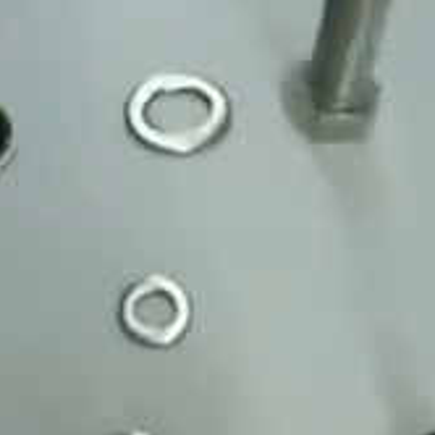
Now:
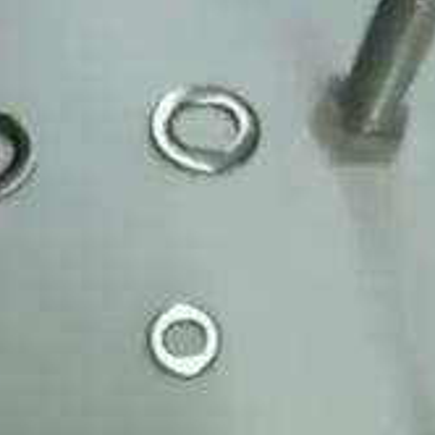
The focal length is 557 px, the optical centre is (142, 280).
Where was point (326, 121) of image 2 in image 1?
[297, 102]
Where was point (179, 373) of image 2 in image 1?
[151, 342]
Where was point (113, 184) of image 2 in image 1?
[90, 168]
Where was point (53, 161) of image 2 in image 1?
[34, 146]
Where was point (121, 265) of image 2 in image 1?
[96, 243]
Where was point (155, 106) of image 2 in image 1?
[132, 92]
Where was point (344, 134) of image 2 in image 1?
[314, 113]
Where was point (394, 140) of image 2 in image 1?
[365, 117]
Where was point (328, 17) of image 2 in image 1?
[304, 4]
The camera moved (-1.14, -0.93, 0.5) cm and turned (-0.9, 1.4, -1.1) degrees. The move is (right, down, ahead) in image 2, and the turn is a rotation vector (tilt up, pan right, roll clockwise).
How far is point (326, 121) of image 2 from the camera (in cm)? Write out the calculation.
Match in image 1: (297, 102)
Lens distortion: too large to triangulate
Depth ≈ 17.7 cm
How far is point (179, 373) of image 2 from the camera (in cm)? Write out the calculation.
Match in image 1: (151, 342)
Lens distortion: small
With the camera's turn undone = (151, 342) rotated by (0.9, -1.4, 1.1) degrees = (136, 333)
Parallax in x = 136 - 179 = -43 px
Pixels from centre = 136 - 142 = -6 px
Depth = (focal length × move right - pixels from centre × move ahead) / parallax = (557 × (-1.14) - (-6) × 0.5) / (-43) = (-634.98 - (-3)) / (-43) = -631.98 / (-43) = 14.7 cm
